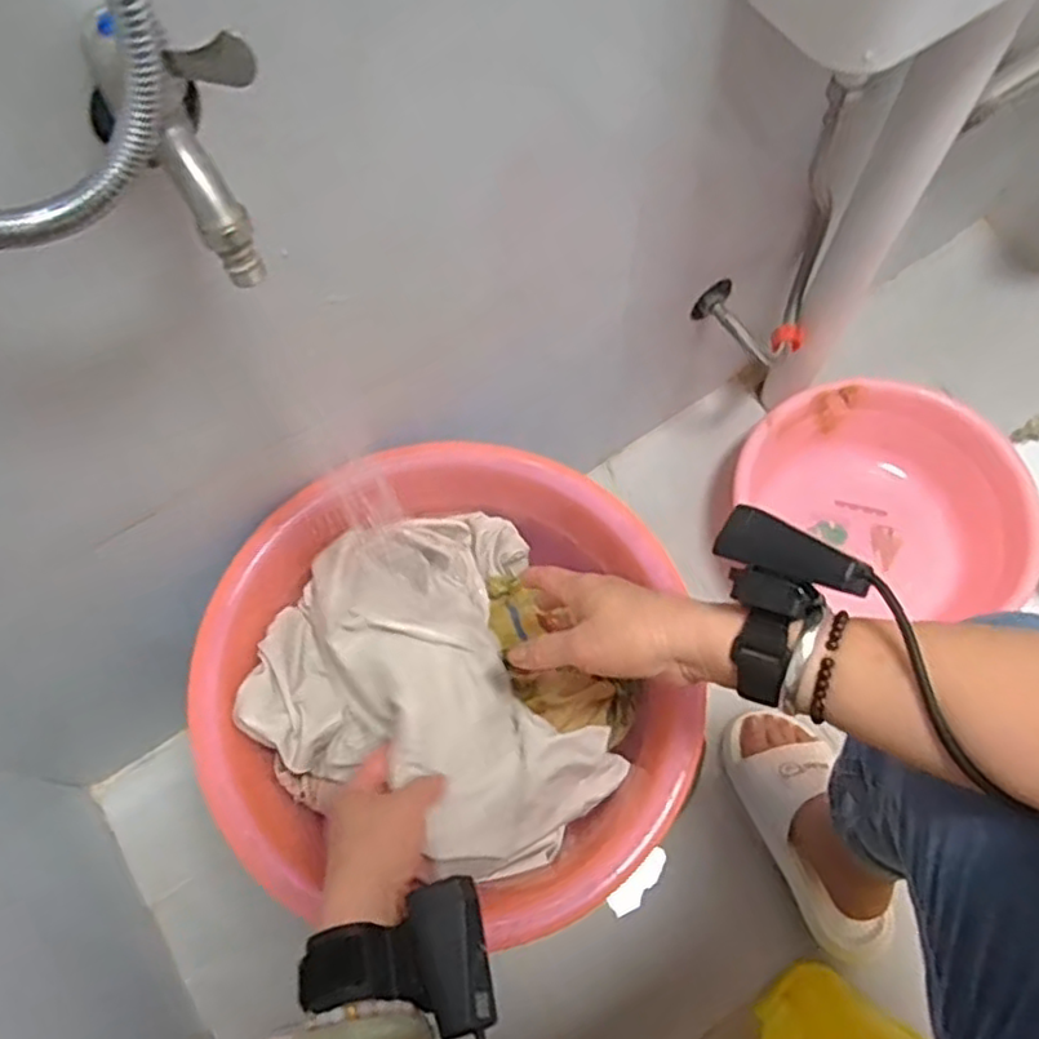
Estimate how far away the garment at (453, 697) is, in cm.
56.1
